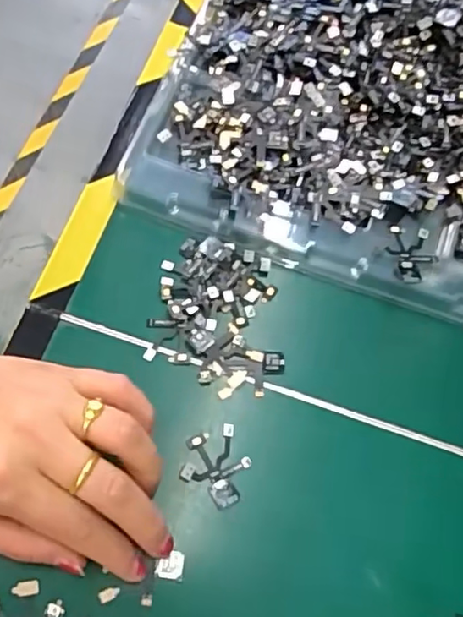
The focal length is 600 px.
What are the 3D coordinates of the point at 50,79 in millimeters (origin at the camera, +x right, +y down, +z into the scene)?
(-435, -535, 1422)

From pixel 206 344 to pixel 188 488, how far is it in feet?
0.230

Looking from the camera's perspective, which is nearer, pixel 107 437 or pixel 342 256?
pixel 107 437

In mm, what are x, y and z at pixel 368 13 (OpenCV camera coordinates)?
(75, -165, 358)

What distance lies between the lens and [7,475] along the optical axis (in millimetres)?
212

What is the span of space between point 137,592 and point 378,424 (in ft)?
0.445

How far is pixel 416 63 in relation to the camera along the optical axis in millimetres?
356

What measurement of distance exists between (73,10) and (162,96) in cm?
135.9

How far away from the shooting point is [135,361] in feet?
0.958

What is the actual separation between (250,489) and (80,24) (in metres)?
1.498

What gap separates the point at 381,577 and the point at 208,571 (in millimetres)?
76

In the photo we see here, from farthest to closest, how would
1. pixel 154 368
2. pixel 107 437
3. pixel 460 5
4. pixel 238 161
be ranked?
pixel 460 5
pixel 238 161
pixel 154 368
pixel 107 437

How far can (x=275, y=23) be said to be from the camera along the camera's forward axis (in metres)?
0.361

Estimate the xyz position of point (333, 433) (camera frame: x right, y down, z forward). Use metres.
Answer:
(0.047, 0.060, 0.288)

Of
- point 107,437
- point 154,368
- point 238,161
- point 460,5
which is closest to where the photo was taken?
point 107,437

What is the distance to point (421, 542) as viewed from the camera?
27.1 cm

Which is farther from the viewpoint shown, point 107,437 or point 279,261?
point 279,261

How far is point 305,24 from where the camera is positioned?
35.8 centimetres

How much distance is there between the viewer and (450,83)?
0.354 metres

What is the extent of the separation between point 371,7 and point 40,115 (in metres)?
1.093

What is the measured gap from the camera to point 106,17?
1.497m

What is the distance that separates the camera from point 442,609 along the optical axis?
260mm

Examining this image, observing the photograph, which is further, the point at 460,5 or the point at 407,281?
the point at 460,5
